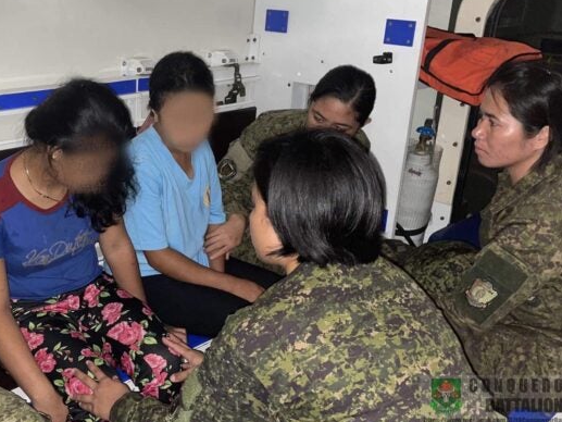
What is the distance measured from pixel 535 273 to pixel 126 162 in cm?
105

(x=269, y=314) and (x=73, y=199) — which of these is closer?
(x=269, y=314)

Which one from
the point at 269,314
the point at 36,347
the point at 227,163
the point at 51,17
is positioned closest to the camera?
the point at 269,314

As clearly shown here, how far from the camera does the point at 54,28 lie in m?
1.99

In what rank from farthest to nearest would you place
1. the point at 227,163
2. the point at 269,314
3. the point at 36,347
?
the point at 227,163 > the point at 36,347 > the point at 269,314

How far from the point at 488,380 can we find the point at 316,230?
0.96 m

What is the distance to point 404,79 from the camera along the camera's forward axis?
8.15ft

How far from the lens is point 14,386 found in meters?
1.51

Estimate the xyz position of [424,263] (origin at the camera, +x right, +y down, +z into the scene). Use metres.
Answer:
(0.49, 0.18, 2.08)

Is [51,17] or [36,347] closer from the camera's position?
[36,347]

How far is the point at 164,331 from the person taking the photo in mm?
1566

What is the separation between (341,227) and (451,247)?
4.22 feet

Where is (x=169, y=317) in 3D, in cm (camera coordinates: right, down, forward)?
(-34, 32, 182)

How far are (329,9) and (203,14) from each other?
549 millimetres

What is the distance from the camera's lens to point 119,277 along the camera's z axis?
1672mm

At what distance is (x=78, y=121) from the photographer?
4.14 feet

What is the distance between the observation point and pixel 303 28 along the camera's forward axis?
8.87 feet

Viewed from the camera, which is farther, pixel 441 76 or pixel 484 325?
pixel 441 76

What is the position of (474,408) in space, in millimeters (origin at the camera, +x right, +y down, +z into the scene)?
(328, 334, 1026)

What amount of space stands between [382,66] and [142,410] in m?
1.82

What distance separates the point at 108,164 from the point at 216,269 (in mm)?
752

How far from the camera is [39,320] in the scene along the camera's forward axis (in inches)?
57.1

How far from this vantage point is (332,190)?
97 centimetres
